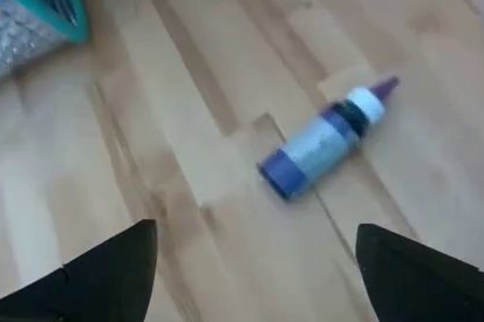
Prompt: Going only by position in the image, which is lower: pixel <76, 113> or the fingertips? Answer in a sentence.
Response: The fingertips are lower in the image.

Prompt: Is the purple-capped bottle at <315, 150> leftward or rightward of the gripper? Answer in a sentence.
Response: With respect to the fingers, the purple-capped bottle at <315, 150> is located on the right.

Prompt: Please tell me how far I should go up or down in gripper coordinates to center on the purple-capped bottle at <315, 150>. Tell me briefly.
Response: It's 0.021 m down in the gripper's frame.

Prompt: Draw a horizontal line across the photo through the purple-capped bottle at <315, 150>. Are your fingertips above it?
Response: No.

